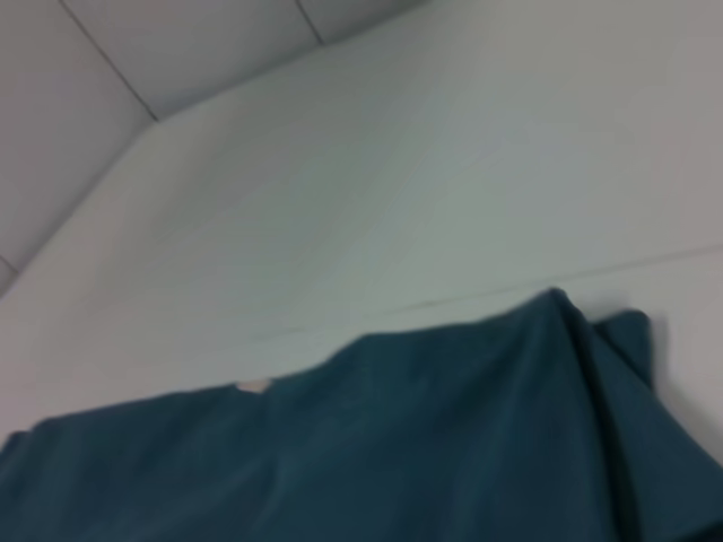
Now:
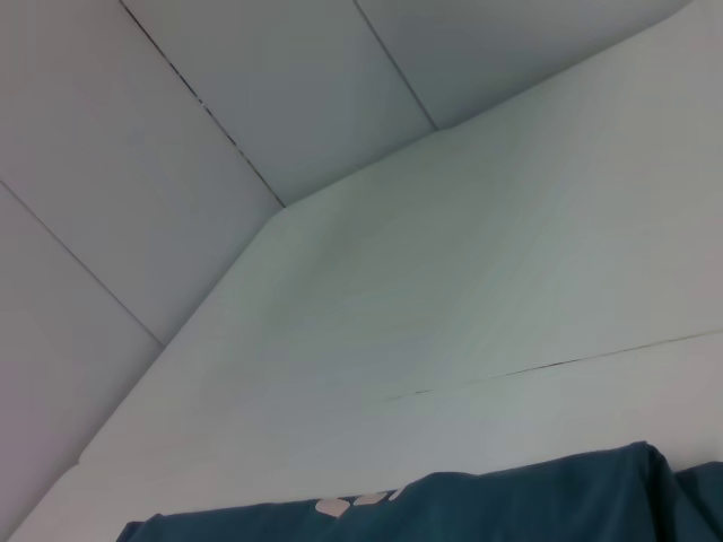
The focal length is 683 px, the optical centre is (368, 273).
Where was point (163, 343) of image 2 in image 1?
[18, 270]
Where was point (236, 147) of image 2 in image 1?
[101, 51]
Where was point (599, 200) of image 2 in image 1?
[483, 133]
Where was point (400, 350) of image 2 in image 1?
[276, 287]
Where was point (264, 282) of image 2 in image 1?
[134, 206]
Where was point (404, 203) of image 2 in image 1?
[287, 125]
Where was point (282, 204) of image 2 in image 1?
[155, 118]
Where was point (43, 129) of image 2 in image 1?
out of view
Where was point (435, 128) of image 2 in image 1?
[321, 43]
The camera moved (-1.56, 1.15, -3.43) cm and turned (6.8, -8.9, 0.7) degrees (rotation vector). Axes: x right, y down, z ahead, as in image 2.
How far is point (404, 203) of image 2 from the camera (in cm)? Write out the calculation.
Match in image 1: (287, 125)
Lens distortion: small
With the camera's turn undone = (287, 125) rotated by (-6.8, 8.9, -0.7) degrees = (393, 209)
Disparity in x = 393 − 404 = -11 px
Pixels from centre = 393 − 368 = 25 px
Depth = (focal length × move right − pixels from centre × move ahead) / disparity = (683 × (-1.56) − 25 × (-3.43)) / (-11) = (-1065.48 − (-85.75)) / (-11) = -979.73 / (-11) = 89.1 cm
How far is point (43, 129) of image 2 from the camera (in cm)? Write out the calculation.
Match in image 1: out of view, so can't triangulate
Depth by eye ≈ 99.5 cm
